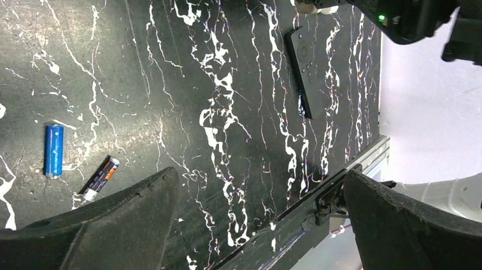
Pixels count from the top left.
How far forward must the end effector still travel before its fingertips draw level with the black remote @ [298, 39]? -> Close to 293 mm.
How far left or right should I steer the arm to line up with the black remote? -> About 53 mm right, I think.
